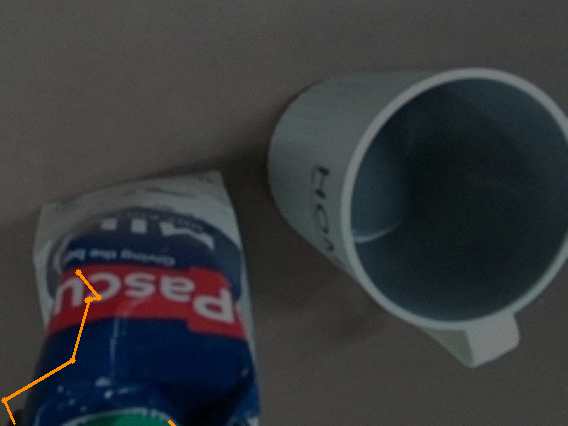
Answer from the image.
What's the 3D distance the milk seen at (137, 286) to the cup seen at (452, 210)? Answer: Estimated: 196 mm.
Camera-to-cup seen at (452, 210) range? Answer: 329 mm or so.
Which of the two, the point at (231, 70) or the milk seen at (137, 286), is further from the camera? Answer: Looks like the point at (231, 70).
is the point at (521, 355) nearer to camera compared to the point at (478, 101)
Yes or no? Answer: no
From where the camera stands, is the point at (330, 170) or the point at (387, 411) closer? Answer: The point at (330, 170).
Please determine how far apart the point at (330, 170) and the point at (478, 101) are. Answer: Approximately 65 mm.
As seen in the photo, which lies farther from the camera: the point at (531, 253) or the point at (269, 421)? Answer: It would be the point at (269, 421).
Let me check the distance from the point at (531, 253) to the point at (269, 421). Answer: Roughly 142 mm.
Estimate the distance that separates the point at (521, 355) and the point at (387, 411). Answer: That's roughly 69 mm.
